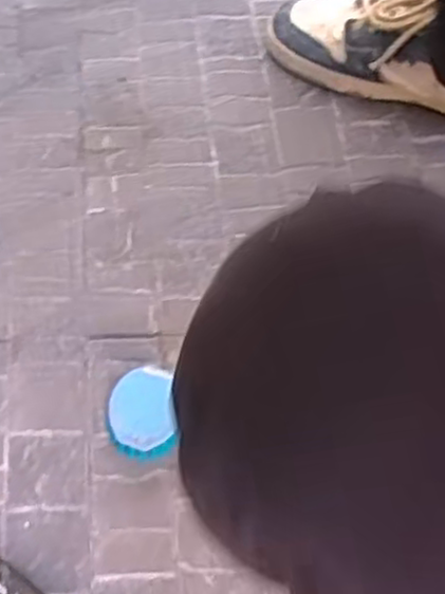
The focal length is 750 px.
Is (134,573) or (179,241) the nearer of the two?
(134,573)

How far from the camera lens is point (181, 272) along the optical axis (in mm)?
642

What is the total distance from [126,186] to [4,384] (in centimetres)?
21.3

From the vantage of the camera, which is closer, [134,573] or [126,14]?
[134,573]

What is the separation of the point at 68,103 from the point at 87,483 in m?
0.368

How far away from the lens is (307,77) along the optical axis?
2.466 feet

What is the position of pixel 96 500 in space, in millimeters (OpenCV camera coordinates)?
(-93, 148, 547)

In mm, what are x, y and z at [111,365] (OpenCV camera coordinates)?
(-89, 54, 595)

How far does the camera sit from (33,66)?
2.375 ft

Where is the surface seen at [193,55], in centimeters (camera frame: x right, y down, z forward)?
(-3.0, -24.7, 76.1)

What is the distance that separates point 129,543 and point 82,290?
20.6 centimetres

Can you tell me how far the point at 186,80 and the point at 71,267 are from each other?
24.1cm

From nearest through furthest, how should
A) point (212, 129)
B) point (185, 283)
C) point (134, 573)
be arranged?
point (134, 573) → point (185, 283) → point (212, 129)

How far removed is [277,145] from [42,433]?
0.346 meters

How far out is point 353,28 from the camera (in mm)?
705

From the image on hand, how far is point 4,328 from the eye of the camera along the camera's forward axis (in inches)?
23.54

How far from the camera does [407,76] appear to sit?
711 millimetres

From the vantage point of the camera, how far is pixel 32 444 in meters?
0.557

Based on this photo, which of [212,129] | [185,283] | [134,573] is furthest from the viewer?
[212,129]

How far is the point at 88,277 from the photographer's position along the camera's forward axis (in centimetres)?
62.9

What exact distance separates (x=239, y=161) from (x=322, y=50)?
0.133 meters

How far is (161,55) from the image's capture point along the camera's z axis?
0.757 m

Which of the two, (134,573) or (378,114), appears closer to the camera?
(134,573)
